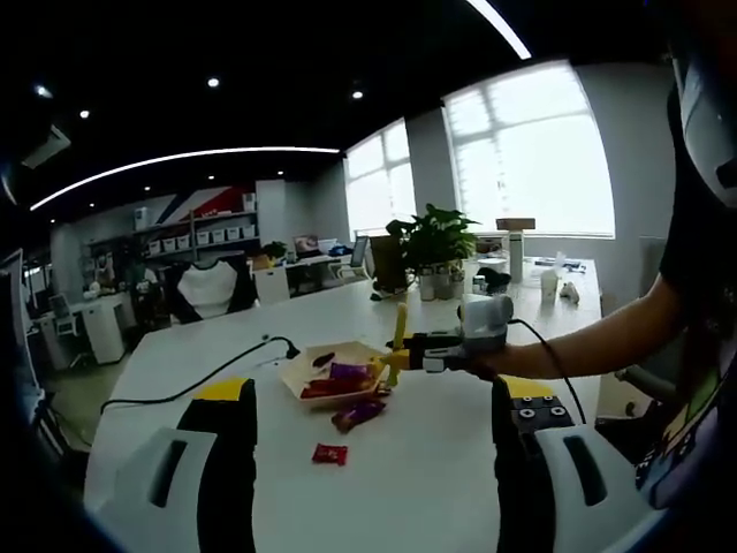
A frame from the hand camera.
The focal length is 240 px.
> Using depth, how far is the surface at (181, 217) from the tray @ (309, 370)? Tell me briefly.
About 5.17 m, straight-line.
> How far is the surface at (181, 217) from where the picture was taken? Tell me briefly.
Estimated at 3.67 m.
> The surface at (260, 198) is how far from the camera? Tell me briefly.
The camera is 4.46 m from the surface at (260, 198).
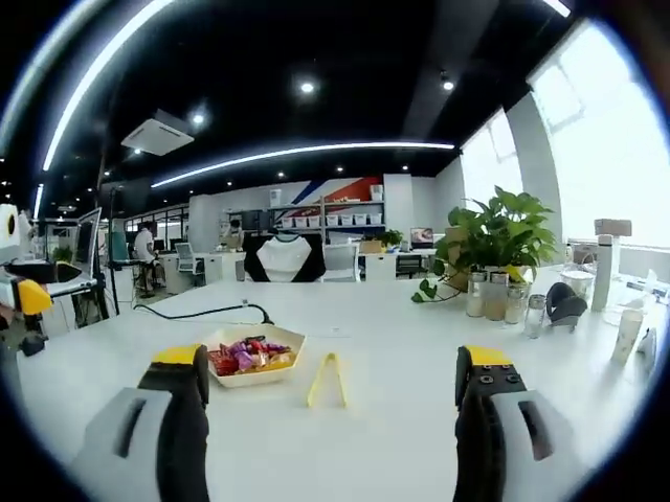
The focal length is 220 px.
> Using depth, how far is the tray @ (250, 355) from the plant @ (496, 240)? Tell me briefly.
About 0.63 m, straight-line.
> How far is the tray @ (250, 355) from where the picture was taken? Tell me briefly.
Estimated at 0.30 m.
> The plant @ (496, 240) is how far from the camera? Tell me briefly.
The camera is 0.48 m from the plant @ (496, 240).
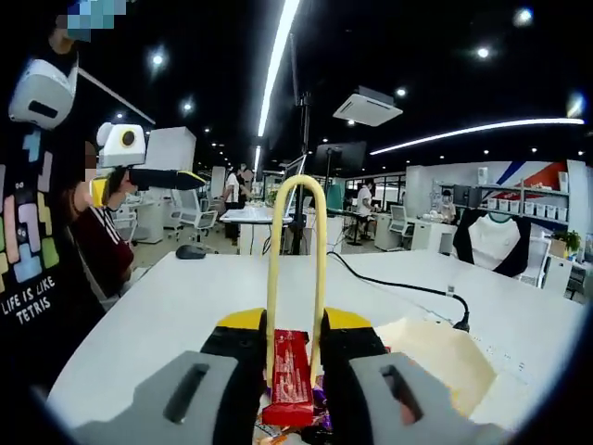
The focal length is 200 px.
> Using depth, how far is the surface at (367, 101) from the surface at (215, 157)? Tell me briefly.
About 4.62 m, straight-line.
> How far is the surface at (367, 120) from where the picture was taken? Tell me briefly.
Estimated at 2.97 m.
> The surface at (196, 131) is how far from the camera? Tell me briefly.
The camera is 4.38 m from the surface at (196, 131).
